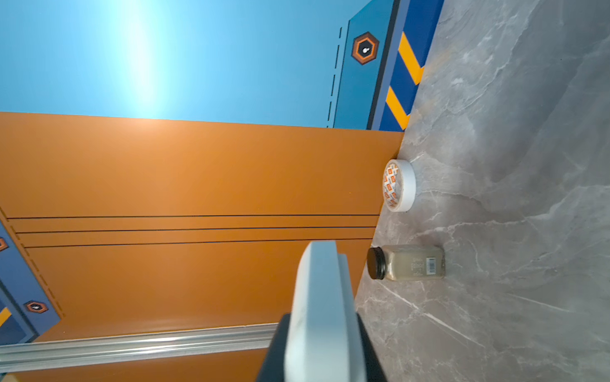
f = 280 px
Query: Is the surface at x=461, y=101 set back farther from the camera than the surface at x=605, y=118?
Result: Yes
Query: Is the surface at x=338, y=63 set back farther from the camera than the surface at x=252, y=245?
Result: No
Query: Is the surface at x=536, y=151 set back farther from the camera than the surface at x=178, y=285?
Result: No
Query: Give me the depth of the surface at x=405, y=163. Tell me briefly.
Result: 0.506 m, roughly.
